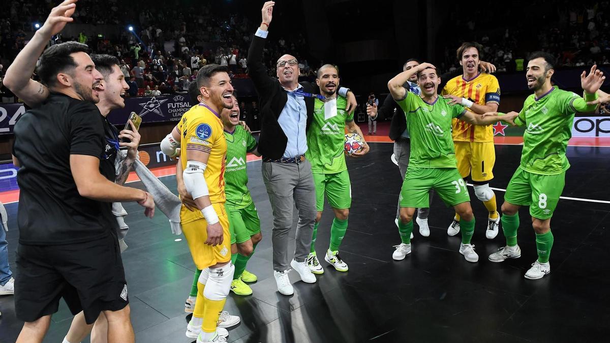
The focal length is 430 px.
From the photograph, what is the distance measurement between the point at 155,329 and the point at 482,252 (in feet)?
12.0

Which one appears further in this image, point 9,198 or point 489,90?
point 9,198

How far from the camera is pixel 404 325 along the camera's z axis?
3482 mm

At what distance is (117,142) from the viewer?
2.65m

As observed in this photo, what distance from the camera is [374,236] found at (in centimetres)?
570

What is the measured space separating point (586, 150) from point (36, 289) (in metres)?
12.5

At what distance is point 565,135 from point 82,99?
419 centimetres

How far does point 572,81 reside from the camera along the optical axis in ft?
60.0

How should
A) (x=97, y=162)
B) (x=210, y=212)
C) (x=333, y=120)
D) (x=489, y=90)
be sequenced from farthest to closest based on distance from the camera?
(x=489, y=90) > (x=333, y=120) > (x=210, y=212) > (x=97, y=162)

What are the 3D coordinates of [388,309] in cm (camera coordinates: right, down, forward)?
(73, 122, 376)

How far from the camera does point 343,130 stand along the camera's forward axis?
460 centimetres

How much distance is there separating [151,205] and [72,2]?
113 centimetres

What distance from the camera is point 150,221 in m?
6.95

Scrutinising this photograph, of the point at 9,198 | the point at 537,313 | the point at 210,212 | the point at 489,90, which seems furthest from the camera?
the point at 9,198

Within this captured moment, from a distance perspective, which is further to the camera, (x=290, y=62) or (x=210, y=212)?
(x=290, y=62)

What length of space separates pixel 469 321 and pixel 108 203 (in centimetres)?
289

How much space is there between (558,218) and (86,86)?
606cm

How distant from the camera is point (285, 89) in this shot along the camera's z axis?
13.9 ft

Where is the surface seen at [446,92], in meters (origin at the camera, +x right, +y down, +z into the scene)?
(1.86, -1.04, 5.62)

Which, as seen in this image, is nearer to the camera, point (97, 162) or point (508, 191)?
point (97, 162)

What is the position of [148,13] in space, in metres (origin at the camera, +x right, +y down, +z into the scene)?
(-8.25, -8.31, 22.47)

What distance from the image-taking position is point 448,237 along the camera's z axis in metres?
5.57

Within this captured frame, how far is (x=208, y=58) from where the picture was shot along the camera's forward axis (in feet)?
67.5
